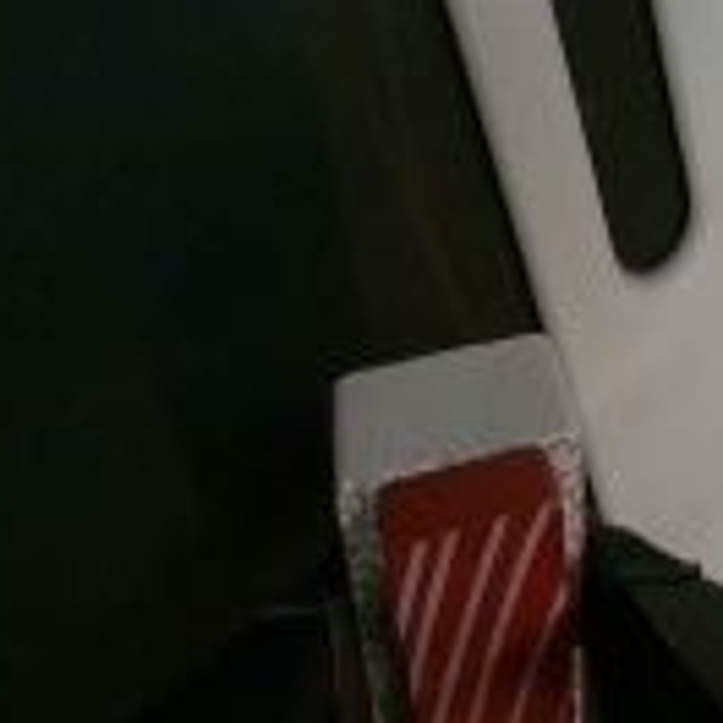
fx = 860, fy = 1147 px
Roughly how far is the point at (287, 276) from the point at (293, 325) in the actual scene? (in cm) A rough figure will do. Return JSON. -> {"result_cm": 1}
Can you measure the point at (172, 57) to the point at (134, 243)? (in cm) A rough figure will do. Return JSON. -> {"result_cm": 3}
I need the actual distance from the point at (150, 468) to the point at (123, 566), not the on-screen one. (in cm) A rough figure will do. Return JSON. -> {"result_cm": 2}
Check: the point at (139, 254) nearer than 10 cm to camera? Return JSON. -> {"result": false}
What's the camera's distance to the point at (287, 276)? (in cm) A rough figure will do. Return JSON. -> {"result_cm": 20}
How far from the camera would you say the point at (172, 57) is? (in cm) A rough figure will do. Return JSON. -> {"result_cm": 18}
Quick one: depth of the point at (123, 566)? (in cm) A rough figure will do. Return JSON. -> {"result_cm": 21}
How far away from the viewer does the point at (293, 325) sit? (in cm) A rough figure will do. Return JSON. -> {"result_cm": 20}
